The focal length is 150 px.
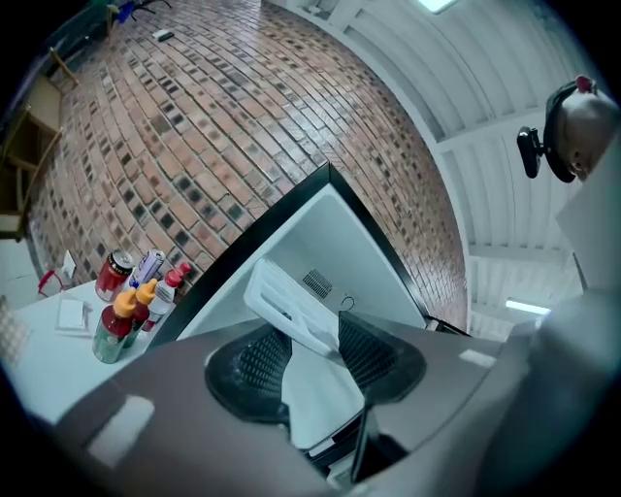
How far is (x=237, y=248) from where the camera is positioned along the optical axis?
133 mm

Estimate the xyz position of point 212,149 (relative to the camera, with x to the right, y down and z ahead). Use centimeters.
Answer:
(-33.1, -31.6, 37.9)

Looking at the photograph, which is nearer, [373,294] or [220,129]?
[373,294]

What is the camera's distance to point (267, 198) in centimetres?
46.2

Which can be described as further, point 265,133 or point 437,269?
point 437,269

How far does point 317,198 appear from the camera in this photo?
163 millimetres

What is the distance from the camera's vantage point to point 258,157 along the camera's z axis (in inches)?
17.33

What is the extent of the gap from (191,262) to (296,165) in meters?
0.482

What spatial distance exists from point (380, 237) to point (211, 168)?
0.519m

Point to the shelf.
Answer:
(290,305)

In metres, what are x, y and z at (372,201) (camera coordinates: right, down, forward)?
(0.272, -0.197, 0.633)

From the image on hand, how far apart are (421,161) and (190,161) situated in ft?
4.200

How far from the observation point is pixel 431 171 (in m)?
0.864

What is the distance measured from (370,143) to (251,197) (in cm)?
62.5

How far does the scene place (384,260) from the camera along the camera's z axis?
203 millimetres

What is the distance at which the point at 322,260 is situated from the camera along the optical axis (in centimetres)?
38.9

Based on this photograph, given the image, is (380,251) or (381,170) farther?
(381,170)

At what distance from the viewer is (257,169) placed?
44.2 centimetres
